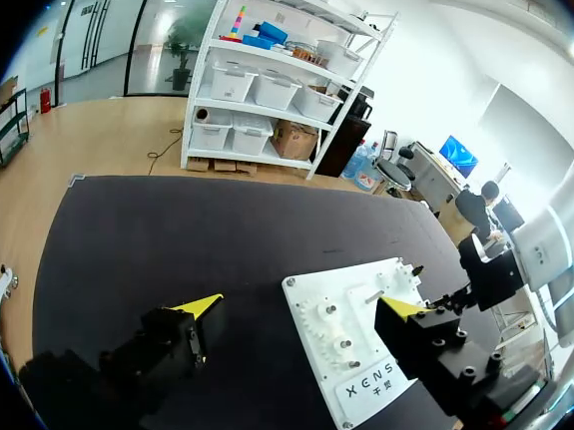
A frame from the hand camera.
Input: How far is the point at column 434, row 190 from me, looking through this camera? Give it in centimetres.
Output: Around 232.4 cm.
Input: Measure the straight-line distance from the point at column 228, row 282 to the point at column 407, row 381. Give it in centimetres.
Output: Around 33.3 cm.
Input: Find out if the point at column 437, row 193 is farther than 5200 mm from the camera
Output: No.
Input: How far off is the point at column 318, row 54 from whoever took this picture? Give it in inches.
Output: Around 45.5 in.
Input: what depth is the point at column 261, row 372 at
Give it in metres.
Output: Around 0.199 m.
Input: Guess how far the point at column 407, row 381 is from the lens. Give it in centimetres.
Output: Around 21.9 cm.
